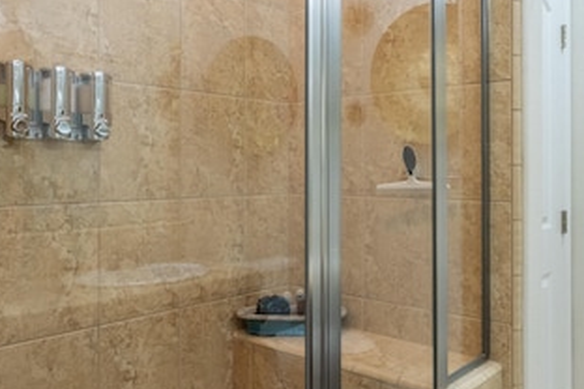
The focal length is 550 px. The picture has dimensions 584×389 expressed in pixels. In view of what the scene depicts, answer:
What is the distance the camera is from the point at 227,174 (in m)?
1.68

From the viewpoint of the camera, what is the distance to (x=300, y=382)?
4.41 ft

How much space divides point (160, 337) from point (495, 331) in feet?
3.11

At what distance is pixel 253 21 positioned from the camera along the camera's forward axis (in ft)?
5.28

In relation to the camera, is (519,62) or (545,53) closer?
(519,62)

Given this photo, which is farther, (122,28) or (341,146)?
(122,28)

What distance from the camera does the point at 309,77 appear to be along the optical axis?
1.27 metres

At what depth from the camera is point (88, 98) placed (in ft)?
5.03

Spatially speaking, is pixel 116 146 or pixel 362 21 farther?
pixel 116 146

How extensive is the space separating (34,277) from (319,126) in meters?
0.82

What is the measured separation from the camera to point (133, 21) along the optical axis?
5.19ft

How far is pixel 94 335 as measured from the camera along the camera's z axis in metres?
1.55

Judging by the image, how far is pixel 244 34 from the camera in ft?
5.38

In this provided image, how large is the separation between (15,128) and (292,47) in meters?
0.70

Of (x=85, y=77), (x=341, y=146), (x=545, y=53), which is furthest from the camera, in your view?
(x=545, y=53)

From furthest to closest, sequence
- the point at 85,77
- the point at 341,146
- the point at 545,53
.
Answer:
the point at 545,53, the point at 85,77, the point at 341,146

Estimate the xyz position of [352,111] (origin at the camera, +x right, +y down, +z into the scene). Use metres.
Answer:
(0.15, -0.20, 1.31)

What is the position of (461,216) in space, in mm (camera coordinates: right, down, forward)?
(464, 58, 1469)

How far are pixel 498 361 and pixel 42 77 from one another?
4.62 ft

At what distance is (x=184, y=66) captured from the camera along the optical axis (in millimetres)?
1656

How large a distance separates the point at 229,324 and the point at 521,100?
105 centimetres

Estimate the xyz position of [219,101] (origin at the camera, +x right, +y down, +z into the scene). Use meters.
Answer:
(-0.21, -0.28, 1.68)

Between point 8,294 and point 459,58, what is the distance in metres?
1.29
